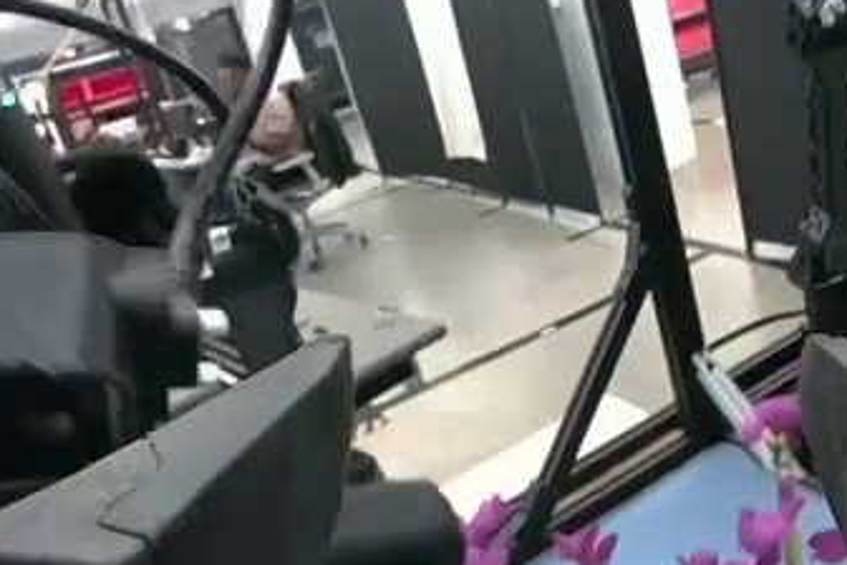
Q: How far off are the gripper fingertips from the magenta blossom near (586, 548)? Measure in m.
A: Around 0.278 m.
